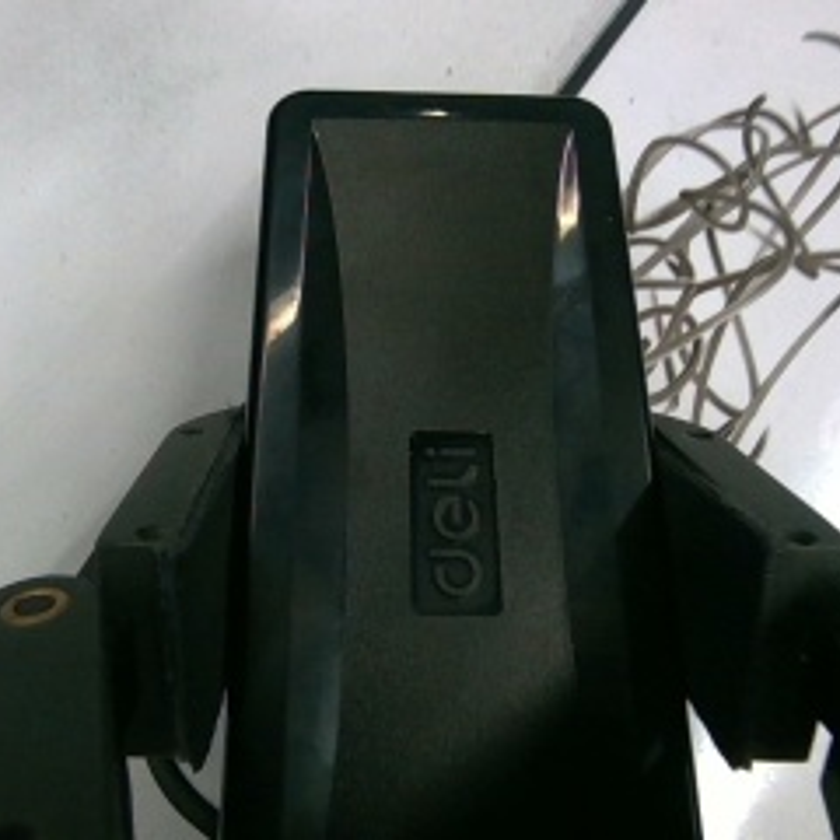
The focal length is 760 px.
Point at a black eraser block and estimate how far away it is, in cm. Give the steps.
Location: (446, 474)
Edges: (253, 463), (649, 463)
Span in the image = 649 − 253 = 396 px
Physical span ≈ 4.2 cm
Distance from the camera = focal length × physical span ÷ span in the image = 760 × 4.2 ÷ 396 = 8.1 cm
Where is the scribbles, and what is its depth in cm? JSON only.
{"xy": [740, 264], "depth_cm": 13.6}
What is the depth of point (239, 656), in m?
0.075
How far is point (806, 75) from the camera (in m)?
0.151
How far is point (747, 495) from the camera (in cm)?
7.2
